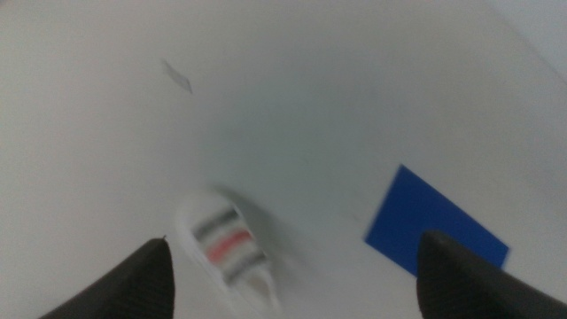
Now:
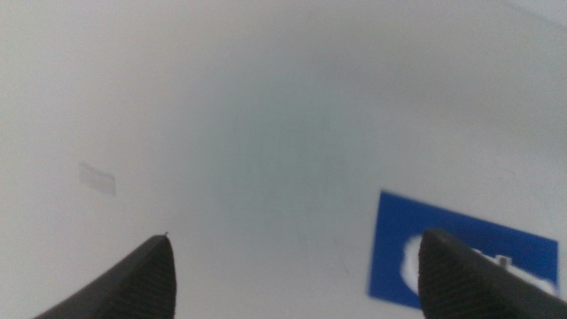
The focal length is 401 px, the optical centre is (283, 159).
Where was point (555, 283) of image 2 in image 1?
hidden
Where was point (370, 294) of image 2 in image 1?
[366, 241]
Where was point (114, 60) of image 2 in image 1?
out of view
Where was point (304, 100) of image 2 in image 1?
[365, 63]
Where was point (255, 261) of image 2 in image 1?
[289, 184]
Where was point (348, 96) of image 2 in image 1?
[399, 74]
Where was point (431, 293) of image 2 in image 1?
on the gripper
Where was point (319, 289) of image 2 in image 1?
[331, 223]
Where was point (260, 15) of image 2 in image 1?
out of view
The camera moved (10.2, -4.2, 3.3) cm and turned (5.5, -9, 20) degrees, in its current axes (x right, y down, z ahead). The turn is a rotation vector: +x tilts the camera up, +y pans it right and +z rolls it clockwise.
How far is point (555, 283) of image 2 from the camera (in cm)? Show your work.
In image 1: hidden, so can't triangulate
Estimated depth ≈ 39.5 cm
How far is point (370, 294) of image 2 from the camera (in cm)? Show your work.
In image 1: (366, 241)
Lens distortion: small
Without the rotation = (366, 241) rotated by (-5.5, 9, -20) degrees = (468, 239)
Disparity in x = 468 − 370 = 98 px
Pixels from centre = 468 − 283 = 185 px
Depth = (focal length × move right − pixels from centre × move ahead) / disparity = (401 × 10.2 − 185 × 3.3) / 98 = (4090.2 − 610.5) / 98 = 3479.7 / 98 = 35.5 cm
